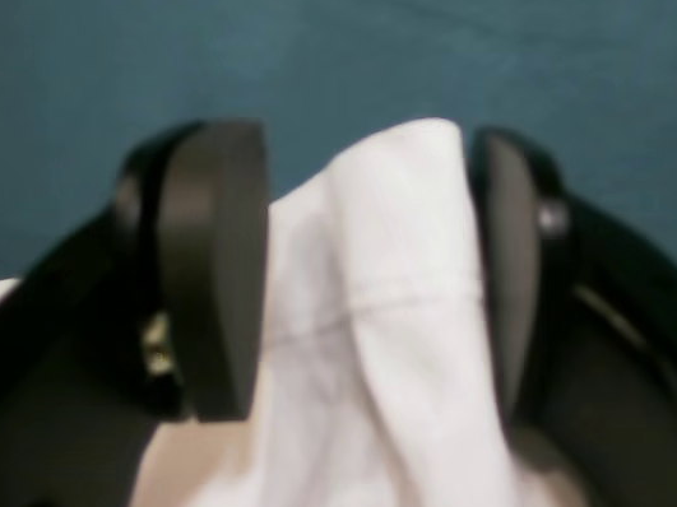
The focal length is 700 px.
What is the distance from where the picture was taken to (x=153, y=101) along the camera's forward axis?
176 millimetres

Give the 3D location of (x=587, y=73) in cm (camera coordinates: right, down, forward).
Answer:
(4.3, -3.1, 11.7)

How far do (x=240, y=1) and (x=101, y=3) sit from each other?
0.050 m

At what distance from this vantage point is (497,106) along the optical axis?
126mm

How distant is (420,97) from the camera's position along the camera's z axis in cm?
13.5

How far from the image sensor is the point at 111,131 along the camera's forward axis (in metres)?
0.184

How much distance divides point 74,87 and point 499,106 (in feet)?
0.404

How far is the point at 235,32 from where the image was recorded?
0.162 m

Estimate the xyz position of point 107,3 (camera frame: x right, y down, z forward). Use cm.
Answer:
(-6.2, -6.8, 18.7)

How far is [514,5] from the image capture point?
0.409ft

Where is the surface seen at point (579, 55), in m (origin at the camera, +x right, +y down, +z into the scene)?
(0.042, -0.034, 0.118)

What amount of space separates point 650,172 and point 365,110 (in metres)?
0.057

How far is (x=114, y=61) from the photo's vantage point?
0.185 meters

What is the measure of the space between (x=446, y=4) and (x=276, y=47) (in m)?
0.042

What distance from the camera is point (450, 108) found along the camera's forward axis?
0.132m

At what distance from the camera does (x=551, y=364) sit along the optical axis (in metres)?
0.089
